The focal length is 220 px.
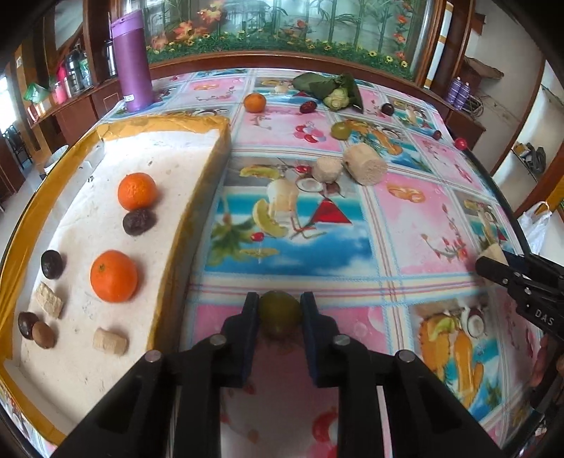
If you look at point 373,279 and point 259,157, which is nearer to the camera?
point 373,279

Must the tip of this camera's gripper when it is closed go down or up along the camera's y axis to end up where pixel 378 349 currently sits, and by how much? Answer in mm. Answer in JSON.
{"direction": "down", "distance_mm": 33}

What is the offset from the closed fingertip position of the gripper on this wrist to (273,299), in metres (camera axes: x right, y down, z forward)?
(-0.002, -0.005, -0.019)

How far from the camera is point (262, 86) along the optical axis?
34.1cm

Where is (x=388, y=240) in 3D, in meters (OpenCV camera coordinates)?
(0.091, -0.002, 0.163)

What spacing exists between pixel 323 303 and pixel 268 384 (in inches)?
2.40

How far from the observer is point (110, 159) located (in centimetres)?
19.2

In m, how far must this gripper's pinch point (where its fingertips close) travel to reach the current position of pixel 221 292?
0.04

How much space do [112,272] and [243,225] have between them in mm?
99

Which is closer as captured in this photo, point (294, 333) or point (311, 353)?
point (311, 353)

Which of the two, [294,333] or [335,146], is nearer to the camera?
[294,333]

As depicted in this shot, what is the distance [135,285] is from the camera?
116 mm

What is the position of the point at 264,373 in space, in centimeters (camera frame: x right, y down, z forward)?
(-0.8, 7.3, 10.6)

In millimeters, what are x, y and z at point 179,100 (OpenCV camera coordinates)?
(-182, -261, 304)

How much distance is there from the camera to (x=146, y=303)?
11.8 centimetres

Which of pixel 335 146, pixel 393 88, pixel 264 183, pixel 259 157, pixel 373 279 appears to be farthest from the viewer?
pixel 393 88

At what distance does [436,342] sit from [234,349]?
145 millimetres

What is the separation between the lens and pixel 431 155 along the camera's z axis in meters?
0.27

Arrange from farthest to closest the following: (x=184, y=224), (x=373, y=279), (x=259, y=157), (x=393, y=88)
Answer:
(x=393, y=88) > (x=259, y=157) > (x=373, y=279) > (x=184, y=224)

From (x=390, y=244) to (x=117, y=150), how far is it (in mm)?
315

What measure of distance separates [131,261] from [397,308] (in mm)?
182

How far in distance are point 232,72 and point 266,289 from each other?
1.561 ft

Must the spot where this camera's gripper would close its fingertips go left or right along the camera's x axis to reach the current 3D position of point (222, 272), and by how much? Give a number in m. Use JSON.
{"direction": "left", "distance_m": 0.037}

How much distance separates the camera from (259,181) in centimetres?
18.7

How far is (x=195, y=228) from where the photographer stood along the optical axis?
0.13 metres

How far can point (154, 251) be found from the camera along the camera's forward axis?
5.49 inches

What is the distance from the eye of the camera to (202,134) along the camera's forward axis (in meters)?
0.19
